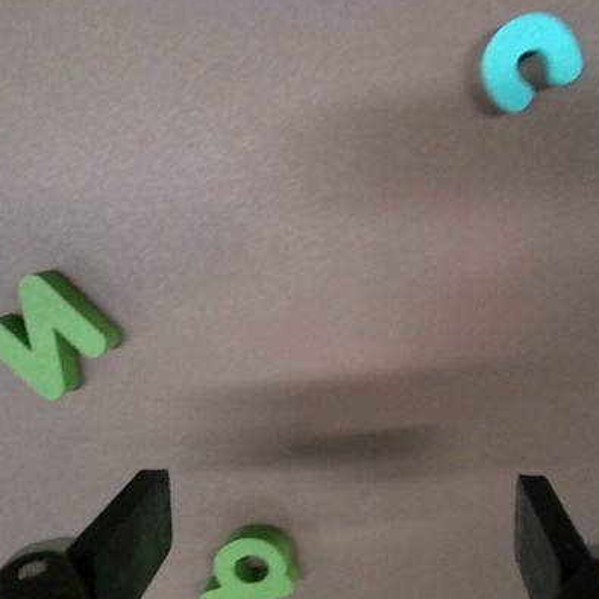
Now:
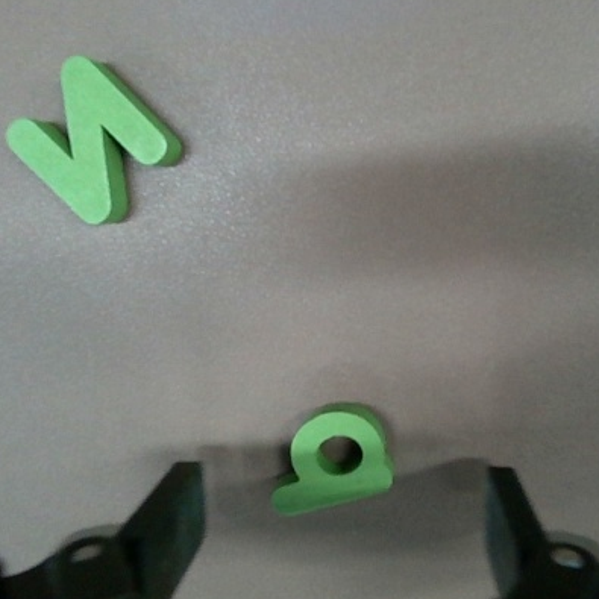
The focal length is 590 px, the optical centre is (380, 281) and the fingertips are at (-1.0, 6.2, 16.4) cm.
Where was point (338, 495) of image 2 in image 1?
[251, 598]
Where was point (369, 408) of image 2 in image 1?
[276, 530]
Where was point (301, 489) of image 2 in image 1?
[222, 592]
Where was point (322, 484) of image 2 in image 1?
[238, 590]
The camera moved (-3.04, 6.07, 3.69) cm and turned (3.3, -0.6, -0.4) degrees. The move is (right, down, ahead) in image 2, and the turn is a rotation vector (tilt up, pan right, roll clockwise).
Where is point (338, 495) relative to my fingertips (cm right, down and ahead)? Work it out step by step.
Same point in image 1: (251, 598)
Lens distortion: small
Without the rotation = (251, 598) rotated by (-3.3, 0.6, 0.4) degrees = (251, 642)
Shift in y = 642 − 495 = 147 px
Pixels from centre = 642 − 281 = 361 px
Depth = (focal length × move down − pixels from centre × move ahead) ÷ shift = (590 × 6.07 − 361 × 3.69) ÷ 147 = (3581.3 − 1332.09) ÷ 147 = 2249.21 ÷ 147 = 15.3 cm
Right of the camera = (x − centre x) × depth ÷ focal length = (338 − 380) × 15.3 ÷ 590 = -1.1 cm
Down from the camera = (y − centre y) × depth ÷ focal length = (495 − 281) × 15.3 ÷ 590 = 5.5 cm
From the fingertips = (right, down, depth) − fingertips = (-1.1, 5.5, 15.3) − (-1.0, 6.2, 16.4) = (-0.1, -0.7, -1.1) cm
Between the fingers? yes
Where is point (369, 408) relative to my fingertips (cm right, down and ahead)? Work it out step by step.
Same point in image 1: (276, 530)
Lens distortion: small
Without the rotation = (276, 530) rotated by (-3.3, 0.6, 0.4) degrees = (278, 570)
Shift in y = 570 − 408 = 162 px
Pixels from centre = 570 − 281 = 289 px
Depth = (focal length × move down − pixels from centre × move ahead) ÷ shift = (590 × 6.07 − 289 × 3.69) ÷ 162 = (3581.3 − 1066.41) ÷ 162 = 2514.89 ÷ 162 = 15.5 cm
Right of the camera = (x − centre x) × depth ÷ focal length = (369 − 380) × 15.5 ÷ 590 = -0.3 cm
Down from the camera = (y − centre y) × depth ÷ focal length = (408 − 281) × 15.5 ÷ 590 = 3.3 cm
From the fingertips = (right, down, depth) − fingertips = (-0.3, 3.3, 15.5) − (-1.0, 6.2, 16.4) = (0.7, -2.9, -0.9) cm
Between the fingers? no
